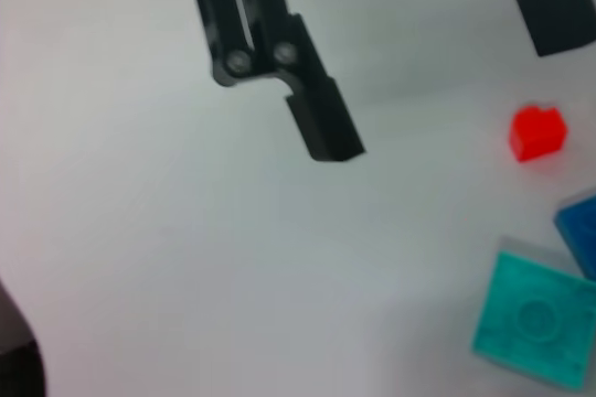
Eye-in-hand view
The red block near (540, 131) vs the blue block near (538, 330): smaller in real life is the red block.
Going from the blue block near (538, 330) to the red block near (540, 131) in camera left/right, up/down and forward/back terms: 7 mm to the right, 58 mm up and 21 mm forward.
